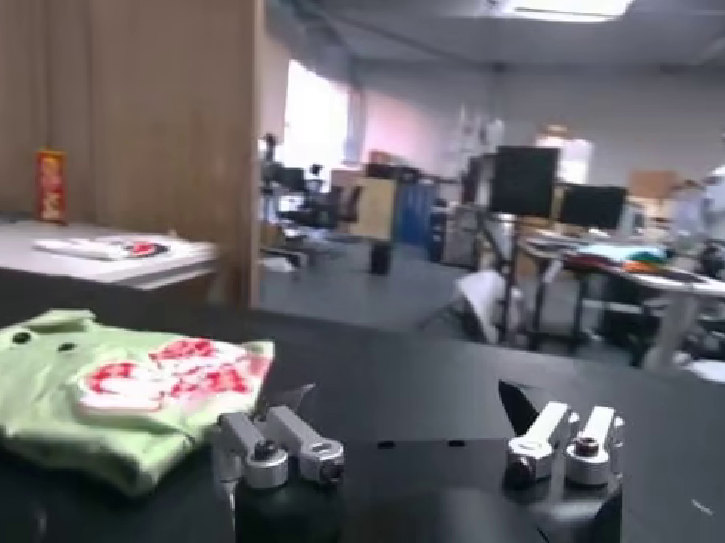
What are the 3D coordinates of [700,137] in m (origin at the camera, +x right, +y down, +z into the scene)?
(4.601, -1.818, 6.358)

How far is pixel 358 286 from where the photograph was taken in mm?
4690

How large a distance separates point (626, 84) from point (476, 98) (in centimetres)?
204.1

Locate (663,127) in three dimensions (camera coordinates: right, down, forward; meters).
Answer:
(4.140, -1.978, 6.458)

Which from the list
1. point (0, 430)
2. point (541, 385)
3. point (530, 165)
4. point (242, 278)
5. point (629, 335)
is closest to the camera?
point (0, 430)

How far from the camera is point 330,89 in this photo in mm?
7073

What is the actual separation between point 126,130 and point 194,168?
0.239 m

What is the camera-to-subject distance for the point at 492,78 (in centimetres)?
683.0

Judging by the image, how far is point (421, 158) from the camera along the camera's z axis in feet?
23.727

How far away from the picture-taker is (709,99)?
627.3cm

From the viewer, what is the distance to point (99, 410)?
336 mm

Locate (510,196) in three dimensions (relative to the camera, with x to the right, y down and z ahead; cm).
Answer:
(69.6, -35.0, 225.9)

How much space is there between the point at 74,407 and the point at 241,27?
4.721 ft

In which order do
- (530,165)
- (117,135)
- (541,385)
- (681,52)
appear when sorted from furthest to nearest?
1. (681,52)
2. (530,165)
3. (117,135)
4. (541,385)

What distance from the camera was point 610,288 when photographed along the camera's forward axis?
12.315 ft

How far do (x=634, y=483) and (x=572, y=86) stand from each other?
7360mm

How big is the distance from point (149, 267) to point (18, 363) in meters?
0.665

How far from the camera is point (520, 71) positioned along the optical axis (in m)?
6.735

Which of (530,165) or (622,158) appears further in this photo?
(622,158)

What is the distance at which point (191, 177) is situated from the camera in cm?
161.2

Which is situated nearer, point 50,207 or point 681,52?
point 50,207

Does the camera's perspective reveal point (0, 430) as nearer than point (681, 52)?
Yes

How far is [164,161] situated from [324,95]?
5.886m
